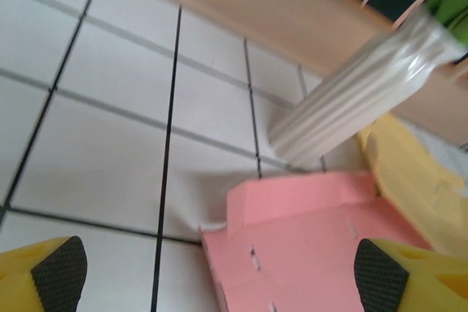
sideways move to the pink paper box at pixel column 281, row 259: Right 5.4 centimeters.
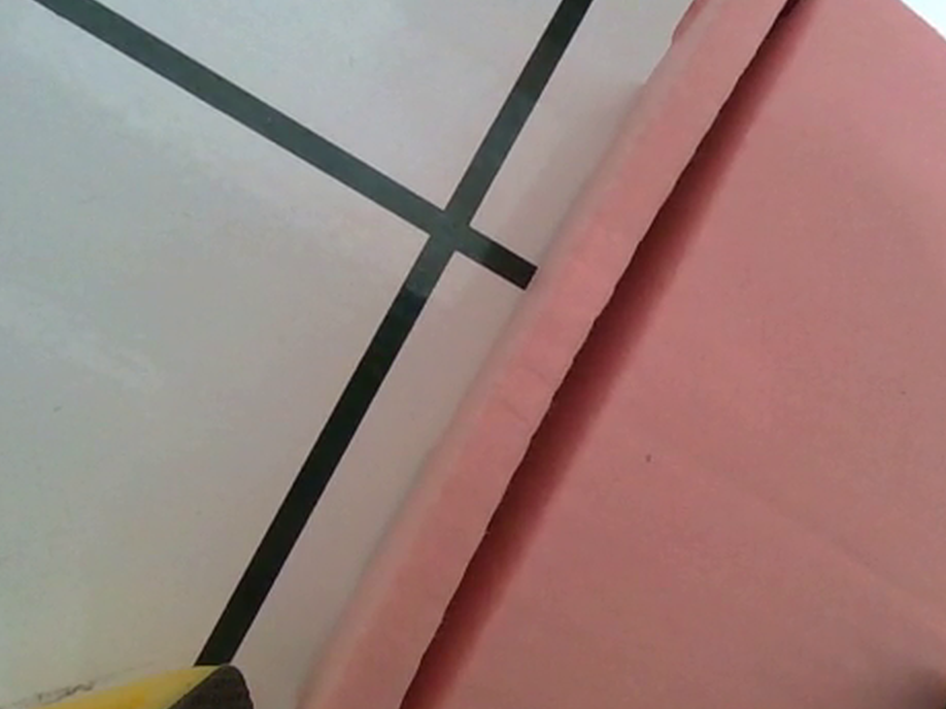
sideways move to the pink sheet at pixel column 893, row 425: Right 3.3 centimeters.
